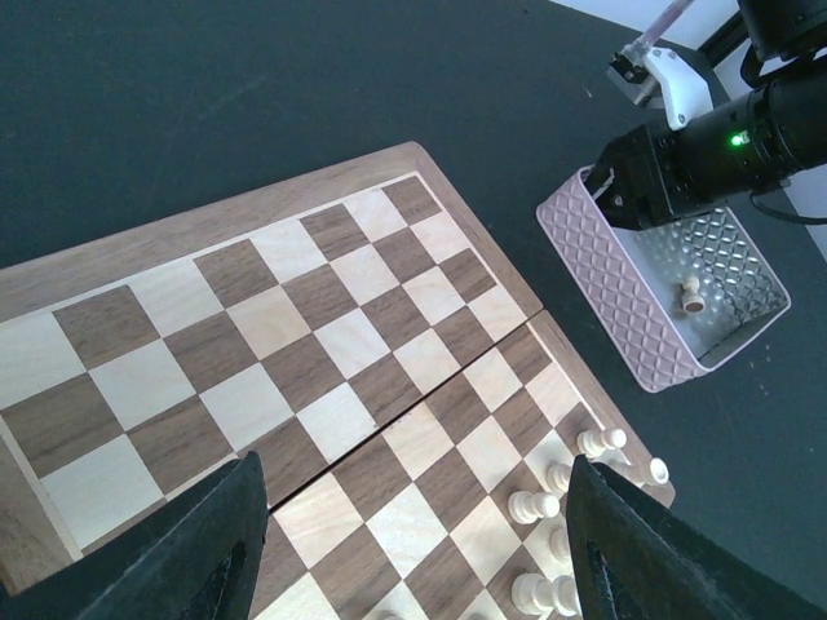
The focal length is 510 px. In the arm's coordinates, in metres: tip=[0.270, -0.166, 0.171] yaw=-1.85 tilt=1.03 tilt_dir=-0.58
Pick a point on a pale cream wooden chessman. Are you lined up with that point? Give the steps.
Pale cream wooden chessman: at (538, 594)
Spot straight below the gripper: (267, 543)
Offset right in the picture ≈ 0.120 m
Offset up in the picture ≈ -0.017 m
Picture right, in the arm's axes = (cos(yaw), sin(yaw)) = (cos(-1.85), sin(-1.85)) = (-0.276, -0.961)
Picture up, in the arm's axes = (-sin(yaw), cos(yaw)) = (0.961, -0.276)
Move = offset right · picture right + offset up · picture up = 0.120 · (-0.276, -0.961) + (-0.017) · (0.961, -0.276) = (-0.049, -0.111) m
Target = tip + move = (0.270, -0.166) + (-0.049, -0.111) = (0.221, -0.277) m
Distance to move = √((-0.049)² + (-0.111)²) = 0.121 m
Lined up (within 0.02 m)? 0.121 ≥ 0.02, so no
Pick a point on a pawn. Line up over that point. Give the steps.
Pawn: at (592, 442)
Spot straight below the gripper: (267, 543)
Offset right in the picture ≈ 0.171 m
Offset up in the picture ≈ 0.060 m
Picture right, in the arm's axes = (cos(yaw), sin(yaw)) = (cos(-1.85), sin(-1.85)) = (-0.276, -0.961)
Picture up, in the arm's axes = (-sin(yaw), cos(yaw)) = (0.961, -0.276)
Move = offset right · picture right + offset up · picture up = 0.171 · (-0.276, -0.961) + 0.060 · (0.961, -0.276) = (0.010, -0.181) m
Target = tip + move = (0.270, -0.166) + (0.010, -0.181) = (0.280, -0.347) m
Distance to move = √(0.010² + (-0.181)²) = 0.181 m
Already lined up (within 0.02 m)? 0.181 ≥ 0.02, so no
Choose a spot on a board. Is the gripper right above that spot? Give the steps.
Board: at (274, 319)
Spot straight below the gripper: (267, 543)
Offset right in the picture ≈ -0.013 m
Offset up in the picture ≈ 0.099 m
Picture right, in the arm's axes = (cos(yaw), sin(yaw)) = (cos(-1.85), sin(-1.85)) = (-0.276, -0.961)
Picture up, in the arm's axes = (-sin(yaw), cos(yaw)) = (0.961, -0.276)
Move = offset right · picture right + offset up · picture up = -0.013 · (-0.276, -0.961) + 0.099 · (0.961, -0.276) = (0.099, -0.015) m
Target = tip + move = (0.270, -0.166) + (0.099, -0.015) = (0.369, -0.181) m
Distance to move = √(0.099² + (-0.015)²) = 0.100 m
Lined up (within 0.02 m)? 0.100 ≥ 0.02, so no
